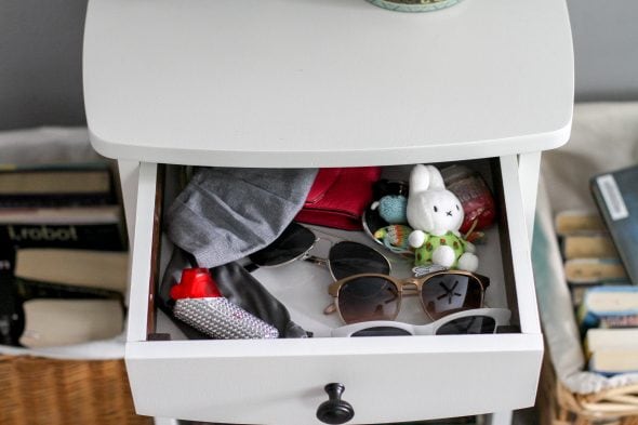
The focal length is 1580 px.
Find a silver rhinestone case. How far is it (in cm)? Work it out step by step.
Position in the image: (222, 319)
Endpoints: (175, 306), (278, 334)
Size in pixels = √((278 − 175)² + (334 − 306)²) = 107 px
Physical size ≈ 9.0 cm
Distance = focal length × physical size ÷ size in pixels = 1580 × 9.0 ÷ 107 = 132.9 cm
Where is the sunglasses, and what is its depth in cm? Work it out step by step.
Position in the image: (435, 328)
Endpoints: (331, 334), (508, 319)
Size in pixels = √((508 − 331)² + (334 − 319)²) = 178 px
Physical size ≈ 14.9 cm
Distance = focal length × physical size ÷ size in pixels = 1580 × 14.9 ÷ 178 = 132.3 cm
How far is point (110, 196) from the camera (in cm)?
166.6
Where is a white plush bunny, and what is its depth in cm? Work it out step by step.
Position in the image: (437, 222)
Endpoints: (416, 164), (452, 266)
Size in pixels = √((452 − 416)² + (266 − 164)²) = 108 px
Physical size ≈ 9.4 cm
Distance = focal length × physical size ÷ size in pixels = 1580 × 9.4 ÷ 108 = 137.5 cm
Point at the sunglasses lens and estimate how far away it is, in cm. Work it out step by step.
Position in the image: (286, 247)
Endpoints: (254, 263), (313, 233)
Size in pixels = √((313 − 254)² + (263 − 233)²) = 66 px
Physical size ≈ 5.8 cm
Distance = focal length × physical size ÷ size in pixels = 1580 × 5.8 ÷ 66 = 138.8 cm
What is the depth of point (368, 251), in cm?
139.0
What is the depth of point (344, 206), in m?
1.421
